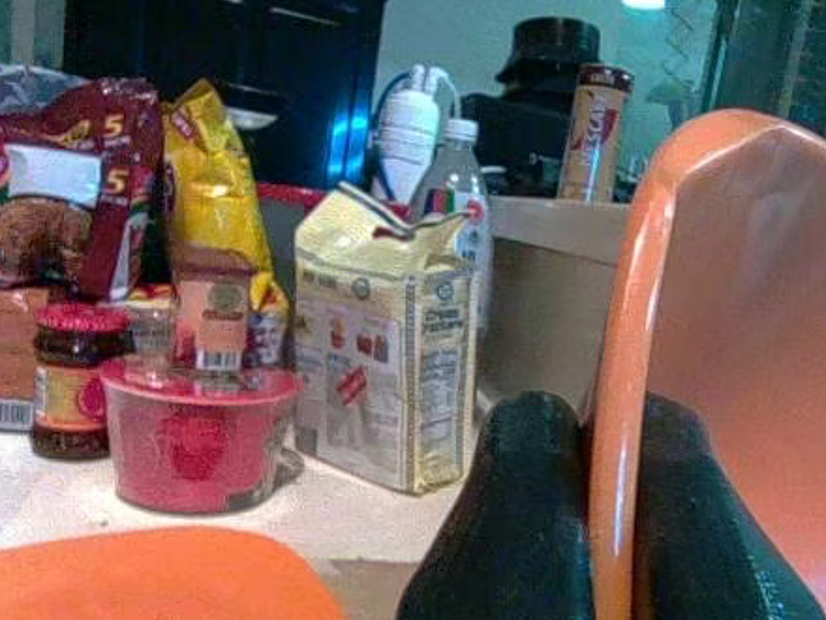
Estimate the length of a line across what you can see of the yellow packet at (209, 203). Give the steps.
Actual size ≈ 6.8 cm
Endpoints: (167, 214), (256, 191)
Apparent size = √((256 − 167)² + (214 − 191)²) = 92 px
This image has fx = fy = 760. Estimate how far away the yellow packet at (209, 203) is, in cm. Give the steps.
Depth = focal length × actual size / apparent size = 760 × 6.8 / 92 = 56.2 cm
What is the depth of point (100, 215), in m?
0.537
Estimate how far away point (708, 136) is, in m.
0.108
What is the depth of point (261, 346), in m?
0.588
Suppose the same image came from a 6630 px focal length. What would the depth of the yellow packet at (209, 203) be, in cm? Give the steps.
Depth = focal length × actual size / apparent size = 6630 × 6.8 / 92 = 490.0 cm
